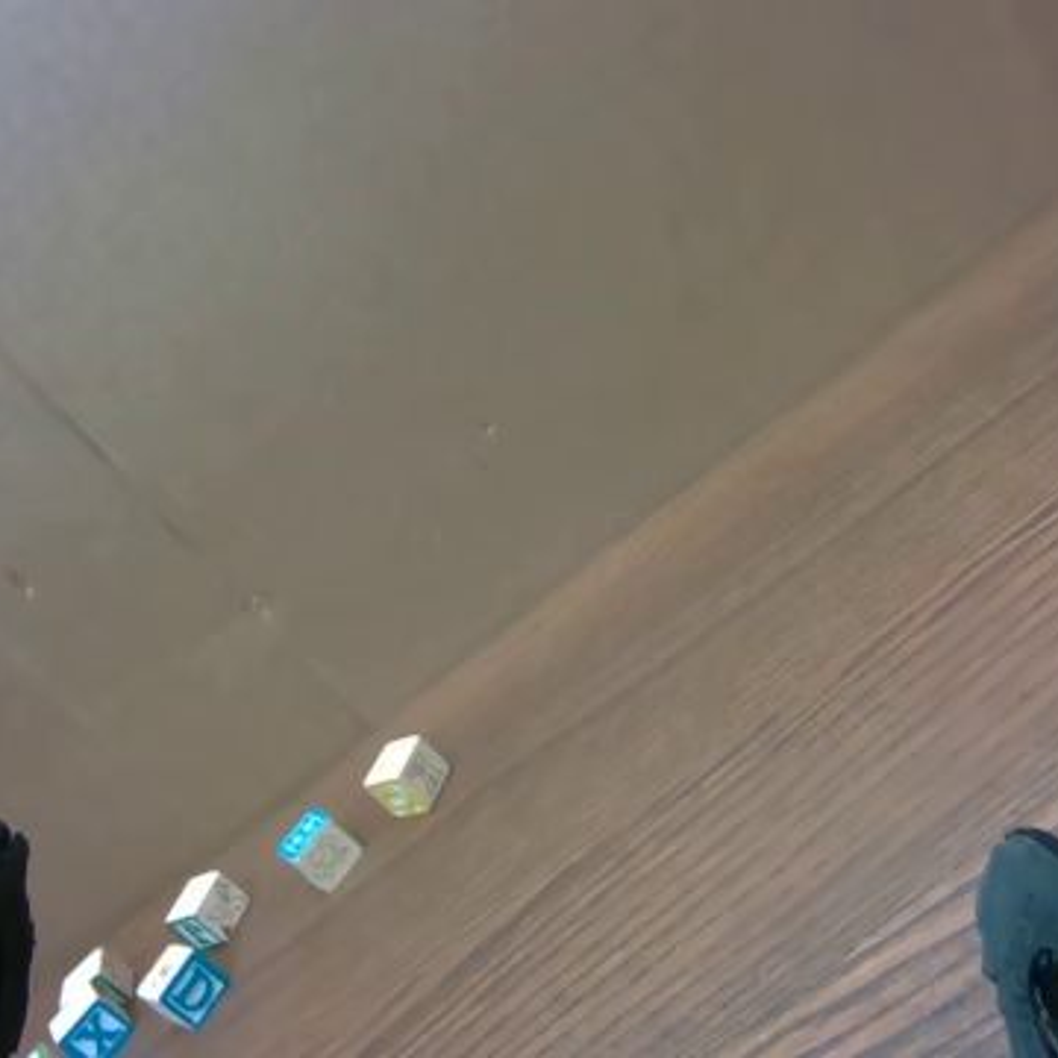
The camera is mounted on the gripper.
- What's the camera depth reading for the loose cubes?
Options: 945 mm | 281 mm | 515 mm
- 515 mm
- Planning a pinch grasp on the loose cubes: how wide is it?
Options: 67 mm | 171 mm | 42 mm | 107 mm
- 42 mm
